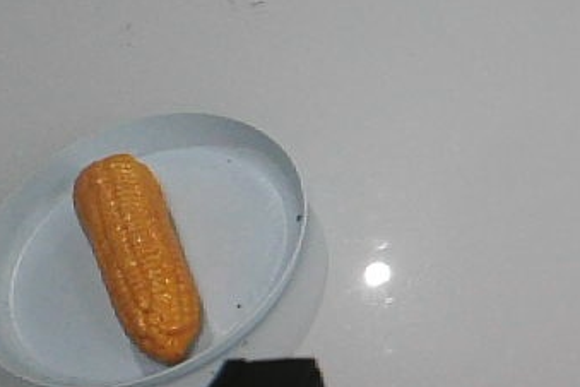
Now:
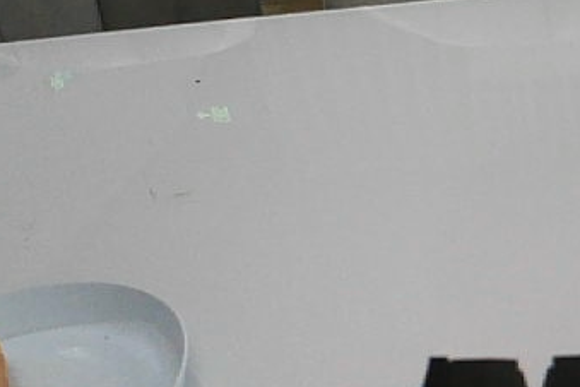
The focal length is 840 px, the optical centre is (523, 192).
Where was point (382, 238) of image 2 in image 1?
[441, 76]
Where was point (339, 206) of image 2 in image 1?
[400, 34]
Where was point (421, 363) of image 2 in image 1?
[483, 208]
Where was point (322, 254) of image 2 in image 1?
[392, 88]
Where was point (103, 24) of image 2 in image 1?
out of view
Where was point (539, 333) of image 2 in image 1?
[575, 187]
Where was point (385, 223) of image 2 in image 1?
[443, 58]
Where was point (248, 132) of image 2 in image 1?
out of view
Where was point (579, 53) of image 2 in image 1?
out of view
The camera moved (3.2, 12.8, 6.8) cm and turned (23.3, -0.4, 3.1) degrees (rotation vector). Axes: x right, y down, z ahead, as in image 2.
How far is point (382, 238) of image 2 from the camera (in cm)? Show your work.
Same point in image 1: (441, 76)
Lens distortion: small
With the camera's turn undone = (441, 76) rotated by (-23.3, 0.4, -3.1) degrees = (448, 428)
Parallax in y = 428 − 238 = 190 px
Pixels from centre = 428 − 192 = 236 px
Depth = (focal length × move down − pixels from centre × move ahead) / parallax = (840 × 12.8 − 236 × 6.8) / 190 = (10752 − 1604.8) / 190 = 9147.2 / 190 = 48.1 cm
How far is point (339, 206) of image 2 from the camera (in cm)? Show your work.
Same point in image 1: (400, 34)
Lens distortion: small
With the camera's turn undone = (400, 34) rotated by (-23.3, 0.4, -3.1) degrees = (406, 387)
Parallax in y = 387 − 206 = 181 px
Pixels from centre = 387 − 192 = 195 px
Depth = (focal length × move down − pixels from centre × move ahead) / parallax = (840 × 12.8 − 195 × 6.8) / 181 = (10752 − 1326) / 181 = 9426 / 181 = 52.1 cm
